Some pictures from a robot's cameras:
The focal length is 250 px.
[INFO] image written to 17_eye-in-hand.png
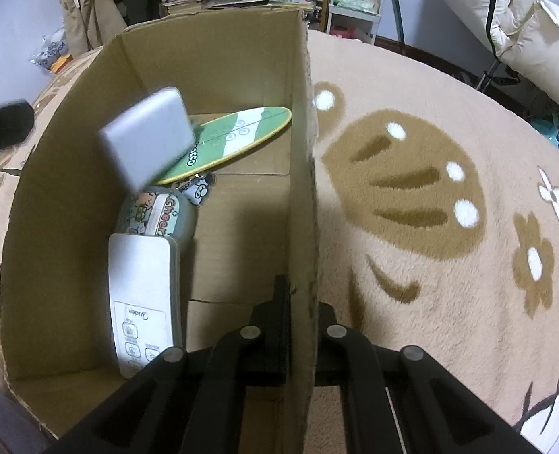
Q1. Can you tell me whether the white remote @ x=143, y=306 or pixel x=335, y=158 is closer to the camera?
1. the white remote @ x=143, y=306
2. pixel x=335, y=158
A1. 1

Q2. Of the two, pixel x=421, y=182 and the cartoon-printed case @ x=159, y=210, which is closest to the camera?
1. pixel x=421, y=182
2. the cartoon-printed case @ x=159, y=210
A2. 2

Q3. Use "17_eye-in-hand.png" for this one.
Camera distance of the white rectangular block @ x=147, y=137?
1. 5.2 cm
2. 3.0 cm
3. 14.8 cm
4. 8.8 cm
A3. 3

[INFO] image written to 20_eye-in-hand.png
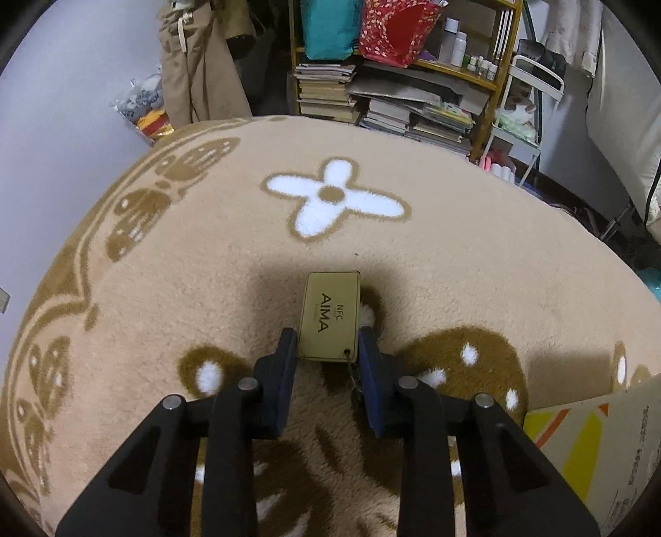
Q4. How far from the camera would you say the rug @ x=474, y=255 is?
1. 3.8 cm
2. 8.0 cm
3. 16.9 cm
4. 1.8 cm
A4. 3

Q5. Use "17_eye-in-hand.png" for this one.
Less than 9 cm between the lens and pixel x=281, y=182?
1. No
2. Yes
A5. 1

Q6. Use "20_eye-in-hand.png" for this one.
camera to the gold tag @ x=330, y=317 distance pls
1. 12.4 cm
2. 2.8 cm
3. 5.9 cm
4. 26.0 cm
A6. 1

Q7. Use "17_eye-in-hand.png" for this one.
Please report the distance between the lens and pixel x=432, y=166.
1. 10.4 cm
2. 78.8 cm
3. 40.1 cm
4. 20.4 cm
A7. 4

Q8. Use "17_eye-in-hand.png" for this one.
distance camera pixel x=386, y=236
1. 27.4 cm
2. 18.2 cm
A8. 2

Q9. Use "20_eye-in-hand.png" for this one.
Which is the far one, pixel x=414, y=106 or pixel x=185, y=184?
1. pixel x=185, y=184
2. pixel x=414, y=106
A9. 2

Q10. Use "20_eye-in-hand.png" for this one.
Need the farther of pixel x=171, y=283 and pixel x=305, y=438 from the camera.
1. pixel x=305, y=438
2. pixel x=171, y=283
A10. 2

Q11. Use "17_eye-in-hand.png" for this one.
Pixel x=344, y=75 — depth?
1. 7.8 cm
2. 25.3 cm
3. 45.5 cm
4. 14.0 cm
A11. 2

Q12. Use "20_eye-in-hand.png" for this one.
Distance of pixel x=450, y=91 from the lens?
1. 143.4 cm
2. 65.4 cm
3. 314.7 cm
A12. 2

